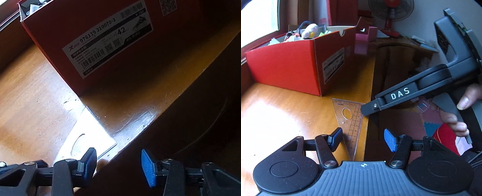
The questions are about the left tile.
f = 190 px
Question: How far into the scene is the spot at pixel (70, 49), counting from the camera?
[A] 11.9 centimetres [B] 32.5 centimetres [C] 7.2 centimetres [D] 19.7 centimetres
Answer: [D]

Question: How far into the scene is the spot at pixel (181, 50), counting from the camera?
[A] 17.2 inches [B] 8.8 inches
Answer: [B]

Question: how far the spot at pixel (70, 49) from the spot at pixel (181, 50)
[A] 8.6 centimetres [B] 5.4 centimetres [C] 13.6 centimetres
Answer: [C]

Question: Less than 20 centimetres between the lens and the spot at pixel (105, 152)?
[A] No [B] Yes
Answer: [B]

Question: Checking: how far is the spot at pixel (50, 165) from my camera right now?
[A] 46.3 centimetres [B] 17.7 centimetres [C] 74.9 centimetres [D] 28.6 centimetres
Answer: [B]

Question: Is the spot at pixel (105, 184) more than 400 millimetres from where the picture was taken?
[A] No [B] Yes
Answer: [A]

